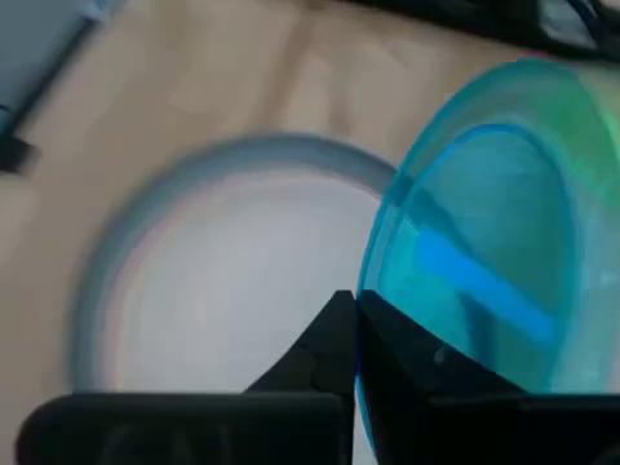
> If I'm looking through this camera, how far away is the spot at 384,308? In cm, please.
9.2 centimetres
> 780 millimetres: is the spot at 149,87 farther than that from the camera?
nope
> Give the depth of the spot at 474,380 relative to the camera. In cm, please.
6.1 centimetres
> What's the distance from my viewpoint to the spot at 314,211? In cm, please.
30.3 centimetres
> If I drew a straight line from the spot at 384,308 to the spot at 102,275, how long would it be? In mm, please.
225 millimetres
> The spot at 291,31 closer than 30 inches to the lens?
yep
